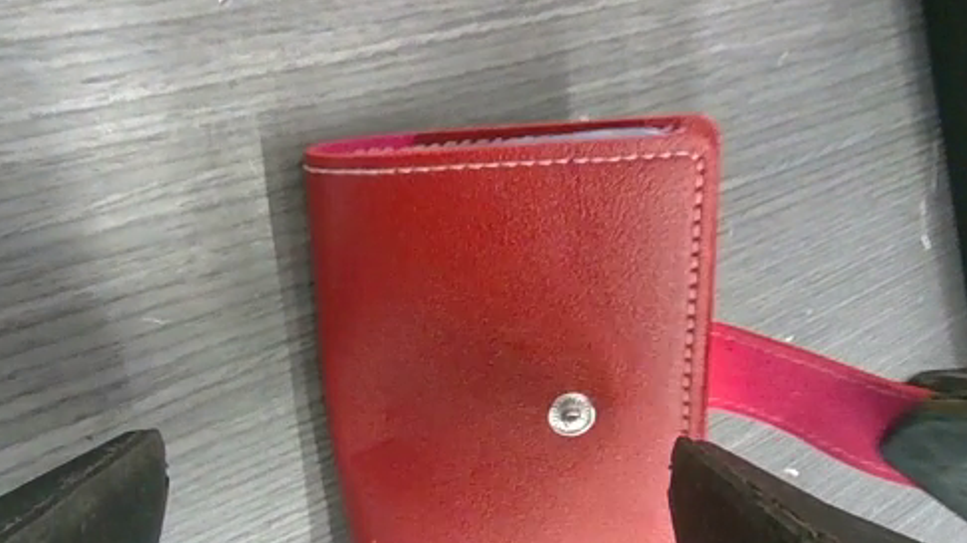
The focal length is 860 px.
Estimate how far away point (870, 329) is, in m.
0.295
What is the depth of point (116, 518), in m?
0.125
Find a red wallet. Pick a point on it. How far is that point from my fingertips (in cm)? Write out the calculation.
Where the fingertips would meet: pixel (411, 450), depth: about 14.9 cm
Red wallet: pixel (514, 241), depth: about 15.4 cm
Forward = object depth - fingertip depth = 15.4 - 14.9 = 0.5 cm
Right of the fingertips: about 1.8 cm
Down from the fingertips: about -3.7 cm
Distance = sqrt(forward^2 + right^2 + down^2) = sqrt(0.5^2 + 1.8^2 + (-3.7)^2) = 4.1 cm
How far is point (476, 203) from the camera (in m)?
0.152
